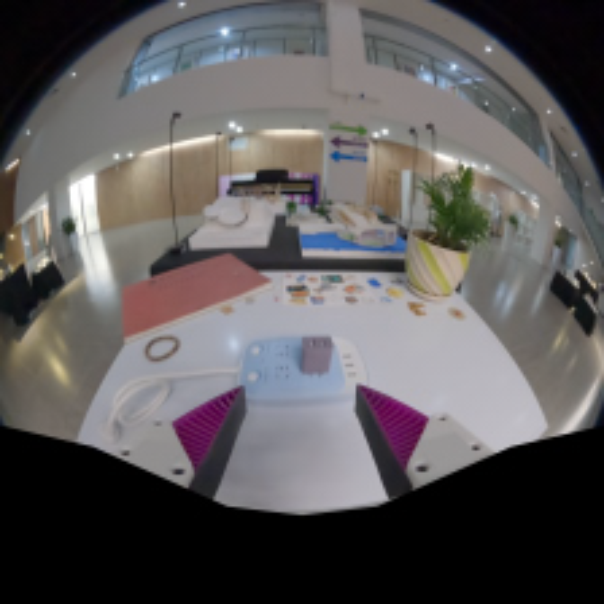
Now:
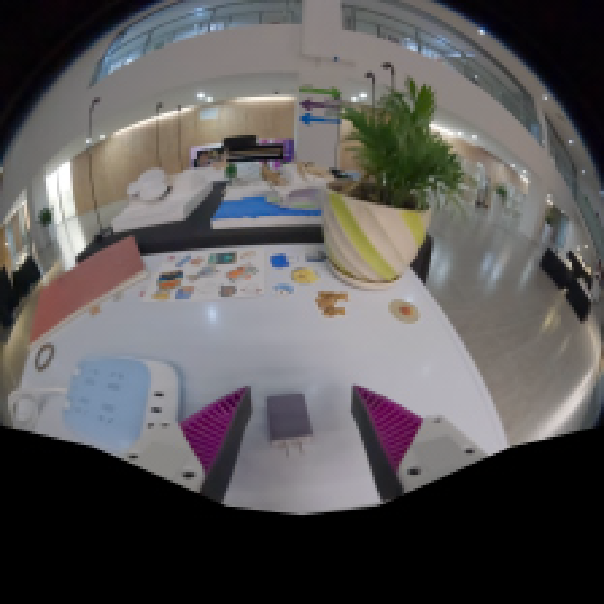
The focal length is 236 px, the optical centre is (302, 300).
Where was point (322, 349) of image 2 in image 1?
[422, 332]
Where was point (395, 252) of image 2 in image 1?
[453, 277]
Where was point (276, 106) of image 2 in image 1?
[302, 140]
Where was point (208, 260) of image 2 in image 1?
[321, 279]
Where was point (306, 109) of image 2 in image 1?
[335, 146]
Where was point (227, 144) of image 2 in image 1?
[260, 176]
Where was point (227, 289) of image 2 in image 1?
[351, 299]
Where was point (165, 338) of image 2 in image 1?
[321, 327]
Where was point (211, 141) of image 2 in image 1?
[241, 172]
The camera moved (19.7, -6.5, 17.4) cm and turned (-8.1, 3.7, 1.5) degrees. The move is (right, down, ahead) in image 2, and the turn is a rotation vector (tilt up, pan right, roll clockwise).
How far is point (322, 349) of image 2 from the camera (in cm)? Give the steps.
Match in image 1: (422, 332)
Lens distortion: too large to triangulate
Depth ≈ 28.9 cm
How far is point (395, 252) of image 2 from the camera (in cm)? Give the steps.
Match in image 1: (453, 277)
Lens distortion: too large to triangulate
Depth ≈ 31.4 cm
